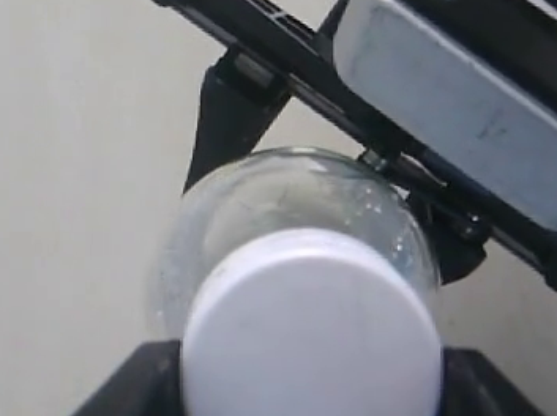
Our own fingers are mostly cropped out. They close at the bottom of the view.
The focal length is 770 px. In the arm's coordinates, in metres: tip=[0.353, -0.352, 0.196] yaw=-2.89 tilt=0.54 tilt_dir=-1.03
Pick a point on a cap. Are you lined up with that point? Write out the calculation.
Cap: at (313, 371)
Spot straight below the gripper: (397, 347)
Gap right in the image ≈ 0.000 m
Gap up in the image ≈ 0.005 m (measured in the arm's xy plane; from this camera angle, the point appears below the landing spot)
Image right, in the arm's axes = (cos(yaw), sin(yaw)) = (cos(-2.89), sin(-2.89)) = (-0.969, -0.249)
Image up, in the arm's axes = (-sin(yaw), cos(yaw)) = (0.249, -0.969)
Move = gap right × image right + gap up × image up = 0.000 × (-0.969, -0.249) + 0.005 × (0.249, -0.969) = (0.001, -0.005) m
Goal = tip + move = (0.353, -0.352) + (0.001, -0.005) = (0.354, -0.357) m
Distance to move = √(0.001² + (-0.005)²) = 0.005 m
Lined up (within 0.02 m)? 0.005 < 0.02, so yes
